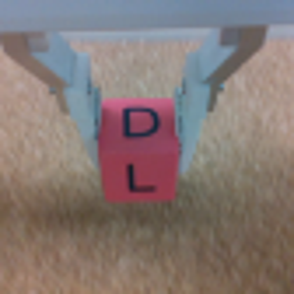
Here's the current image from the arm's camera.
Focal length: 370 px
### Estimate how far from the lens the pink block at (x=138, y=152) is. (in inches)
That's 6.5 in.

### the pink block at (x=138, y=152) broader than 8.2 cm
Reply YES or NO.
NO

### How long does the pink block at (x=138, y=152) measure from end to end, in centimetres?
Probably 5.3 cm.

